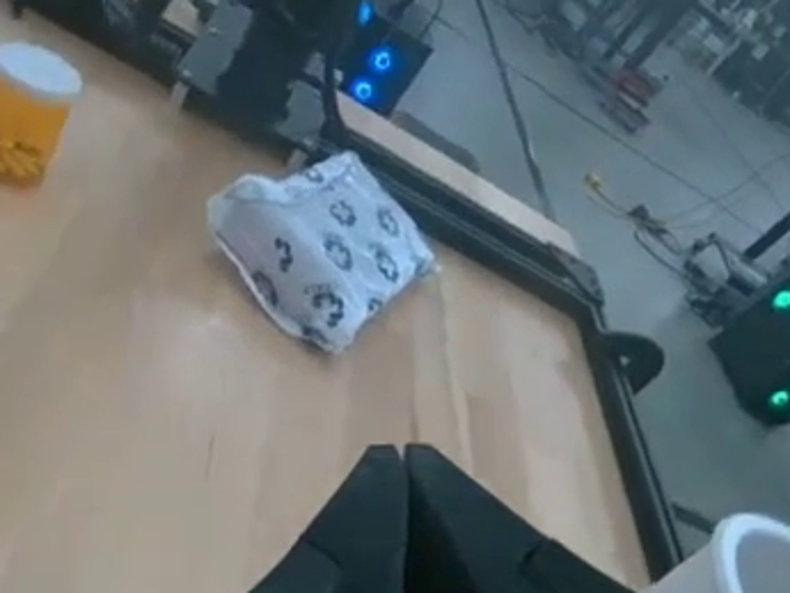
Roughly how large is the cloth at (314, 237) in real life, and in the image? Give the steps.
True span ≈ 11.2 cm
Edges: (261, 177), (379, 311)
Span in pixels = √((379 - 261)² + (311 - 177)²) = 179 px
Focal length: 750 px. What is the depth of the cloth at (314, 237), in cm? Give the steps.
Distance = focal length · true span / span in pixels = 750 · 11.2 / 179 = 46.9 cm
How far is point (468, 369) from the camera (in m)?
0.548
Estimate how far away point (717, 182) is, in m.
4.631
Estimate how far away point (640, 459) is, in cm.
56.1
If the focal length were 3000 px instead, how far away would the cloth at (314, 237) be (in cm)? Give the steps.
Distance = focal length · true span / span in pixels = 3000 · 11.2 / 179 = 187.7 cm
